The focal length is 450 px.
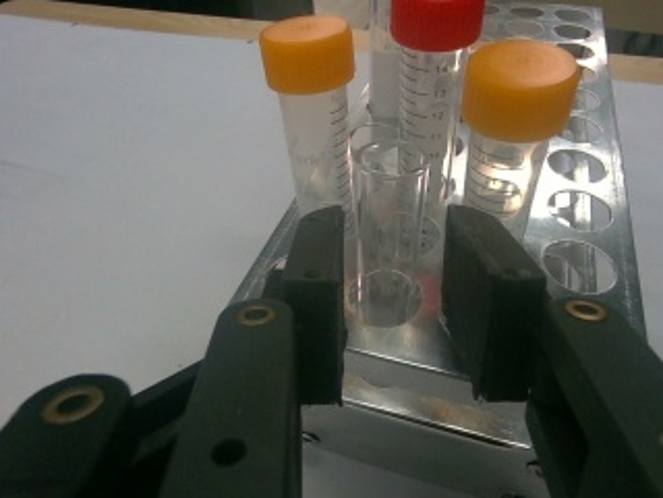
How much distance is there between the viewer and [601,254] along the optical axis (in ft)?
0.39

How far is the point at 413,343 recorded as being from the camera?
106 millimetres

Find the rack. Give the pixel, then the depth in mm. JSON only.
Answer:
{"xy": [587, 208], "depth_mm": 132}

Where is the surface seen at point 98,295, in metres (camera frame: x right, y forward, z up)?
(-0.110, 0.220, -0.022)

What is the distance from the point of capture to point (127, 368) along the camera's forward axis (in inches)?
7.51

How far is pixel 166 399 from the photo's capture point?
0.229 feet

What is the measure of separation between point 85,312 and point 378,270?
170mm

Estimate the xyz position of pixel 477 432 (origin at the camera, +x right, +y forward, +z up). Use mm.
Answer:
(39, 116, -49)

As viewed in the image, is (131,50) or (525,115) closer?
(525,115)

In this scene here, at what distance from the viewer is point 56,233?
25.4cm

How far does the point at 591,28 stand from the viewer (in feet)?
0.73

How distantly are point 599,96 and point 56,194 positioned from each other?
29.2 cm

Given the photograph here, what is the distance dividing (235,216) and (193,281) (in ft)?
0.15

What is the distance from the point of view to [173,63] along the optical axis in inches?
15.59

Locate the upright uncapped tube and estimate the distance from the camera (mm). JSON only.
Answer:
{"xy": [392, 223], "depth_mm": 96}

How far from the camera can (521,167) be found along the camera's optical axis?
0.09m

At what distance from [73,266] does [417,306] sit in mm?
199

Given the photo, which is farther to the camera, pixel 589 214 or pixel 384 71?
pixel 384 71
